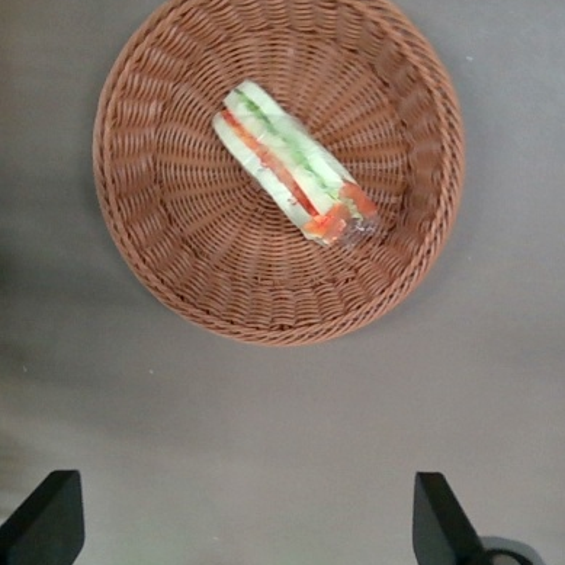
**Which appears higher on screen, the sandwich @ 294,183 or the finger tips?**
The sandwich @ 294,183.

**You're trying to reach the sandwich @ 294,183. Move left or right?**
Right.

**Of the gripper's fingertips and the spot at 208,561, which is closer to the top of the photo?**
The gripper's fingertips.

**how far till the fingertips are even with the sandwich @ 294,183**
24.5 cm.

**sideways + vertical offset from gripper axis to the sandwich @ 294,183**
1.3 cm to the right and 9.3 cm up.

